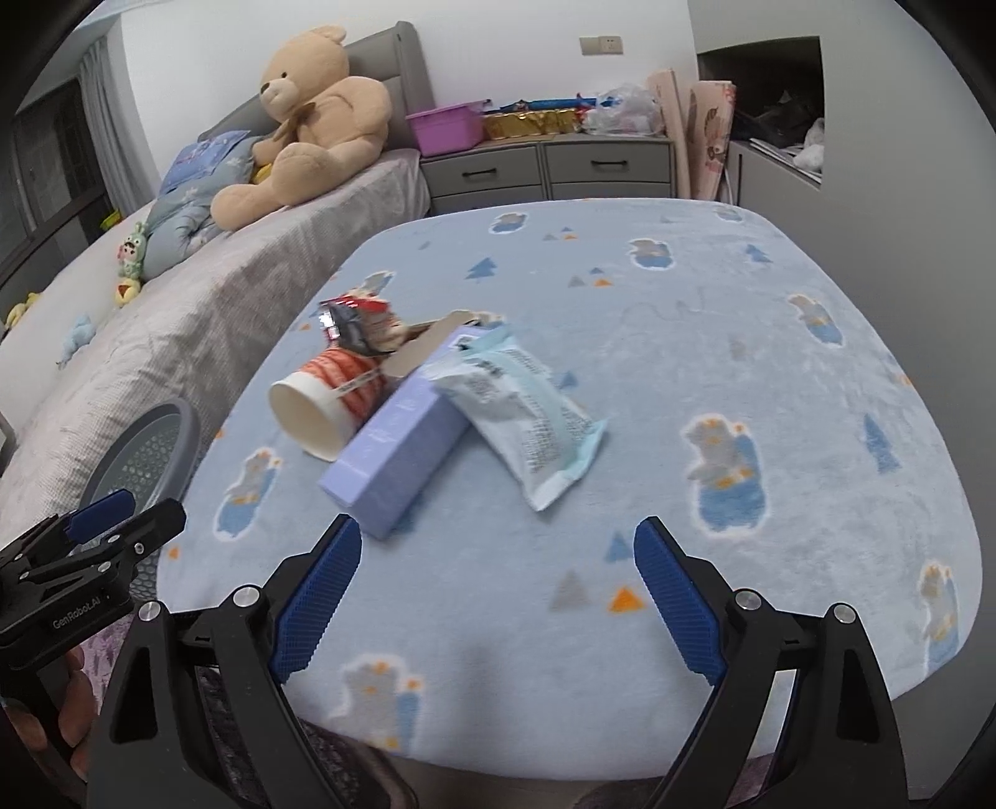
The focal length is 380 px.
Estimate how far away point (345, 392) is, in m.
0.241
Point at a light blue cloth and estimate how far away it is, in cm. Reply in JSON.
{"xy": [503, 638], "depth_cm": 16.5}
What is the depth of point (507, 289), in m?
0.380
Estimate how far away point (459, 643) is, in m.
0.166
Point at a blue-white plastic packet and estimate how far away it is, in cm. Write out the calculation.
Pixel: (503, 389)
Endpoints: (468, 341), (580, 478)
Size in the image = √((580 − 468)² + (478 − 341)²) = 177 px
Real size ≈ 10.8 cm
Depth = focal length × real size ÷ size in the image = 380 × 10.8 ÷ 177 = 23.2 cm
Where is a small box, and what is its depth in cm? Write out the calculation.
Pixel: (406, 439)
Endpoints: (362, 427), (427, 481)
Size in the image = √((427 − 362)² + (481 − 427)²) = 85 px
Real size ≈ 5.1 cm
Depth = focal length × real size ÷ size in the image = 380 × 5.1 ÷ 85 = 22.8 cm
